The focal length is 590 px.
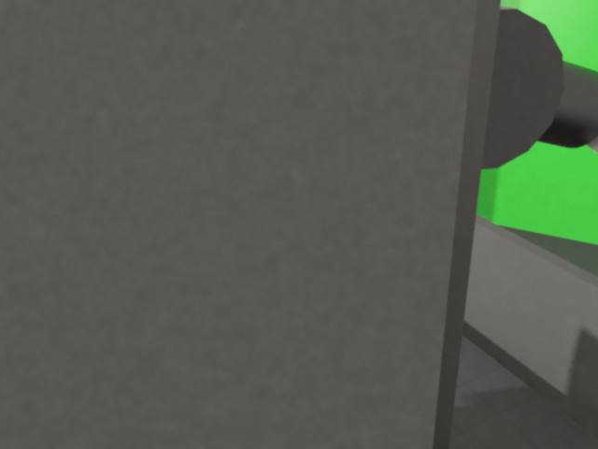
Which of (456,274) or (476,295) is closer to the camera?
(456,274)

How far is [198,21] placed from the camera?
230 millimetres

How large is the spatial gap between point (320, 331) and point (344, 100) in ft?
0.378

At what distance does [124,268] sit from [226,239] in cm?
5.2

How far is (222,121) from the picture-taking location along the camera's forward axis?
0.809ft

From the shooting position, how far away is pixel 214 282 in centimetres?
28.1

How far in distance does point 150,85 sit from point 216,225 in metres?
0.067

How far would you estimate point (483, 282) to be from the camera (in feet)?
2.655

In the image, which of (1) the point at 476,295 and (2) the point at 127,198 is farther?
(1) the point at 476,295

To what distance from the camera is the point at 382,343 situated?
0.950 feet

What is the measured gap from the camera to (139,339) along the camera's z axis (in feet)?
0.984

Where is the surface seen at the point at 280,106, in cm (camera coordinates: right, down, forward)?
(-0.7, -4.8, 24.2)

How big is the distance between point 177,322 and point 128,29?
13.8 cm

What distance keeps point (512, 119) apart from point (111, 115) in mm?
265

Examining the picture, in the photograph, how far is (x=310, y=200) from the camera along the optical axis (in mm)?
259

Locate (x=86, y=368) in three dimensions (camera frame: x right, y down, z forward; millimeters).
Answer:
(-110, 74, 311)

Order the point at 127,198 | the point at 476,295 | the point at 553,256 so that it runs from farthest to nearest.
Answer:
the point at 476,295 → the point at 553,256 → the point at 127,198

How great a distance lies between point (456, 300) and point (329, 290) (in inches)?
2.38

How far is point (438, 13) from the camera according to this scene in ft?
0.725

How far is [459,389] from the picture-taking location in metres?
0.703

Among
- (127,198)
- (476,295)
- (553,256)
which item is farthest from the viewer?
(476,295)

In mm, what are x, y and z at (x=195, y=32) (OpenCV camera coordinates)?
(-40, -75, 232)
